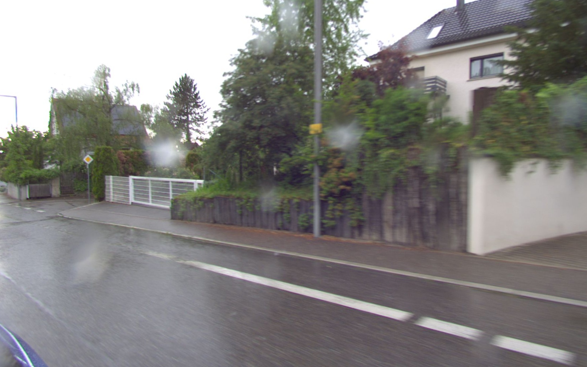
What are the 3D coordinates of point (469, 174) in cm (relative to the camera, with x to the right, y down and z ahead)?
(299, -14, 590)

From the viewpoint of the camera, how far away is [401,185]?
6713mm

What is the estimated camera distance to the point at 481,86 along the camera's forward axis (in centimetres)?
599

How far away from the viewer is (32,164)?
31.9 m

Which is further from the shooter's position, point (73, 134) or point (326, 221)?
point (73, 134)

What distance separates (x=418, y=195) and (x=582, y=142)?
3.90m

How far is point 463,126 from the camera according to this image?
22.0 feet

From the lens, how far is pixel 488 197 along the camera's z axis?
570 centimetres

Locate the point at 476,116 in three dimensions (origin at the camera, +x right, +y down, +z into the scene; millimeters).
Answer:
(3866, -1385, 7345)

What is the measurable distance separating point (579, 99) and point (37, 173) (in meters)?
34.2

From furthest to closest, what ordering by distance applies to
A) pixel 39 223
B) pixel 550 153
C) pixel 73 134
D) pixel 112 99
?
pixel 112 99
pixel 73 134
pixel 39 223
pixel 550 153

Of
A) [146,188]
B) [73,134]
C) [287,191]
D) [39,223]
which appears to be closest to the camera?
[287,191]

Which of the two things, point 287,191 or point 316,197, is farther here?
point 287,191

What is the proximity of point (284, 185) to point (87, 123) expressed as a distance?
25639mm

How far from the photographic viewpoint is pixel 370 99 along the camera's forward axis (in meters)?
8.93

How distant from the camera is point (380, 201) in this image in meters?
7.15

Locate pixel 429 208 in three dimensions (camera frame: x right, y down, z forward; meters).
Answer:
(2.50, 0.45, 6.46)

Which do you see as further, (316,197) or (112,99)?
(112,99)

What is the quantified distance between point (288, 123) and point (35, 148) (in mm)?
34971

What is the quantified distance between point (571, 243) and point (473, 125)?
2763 mm

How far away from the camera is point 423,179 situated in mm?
6418

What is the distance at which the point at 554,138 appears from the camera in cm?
681

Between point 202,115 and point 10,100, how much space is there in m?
27.7
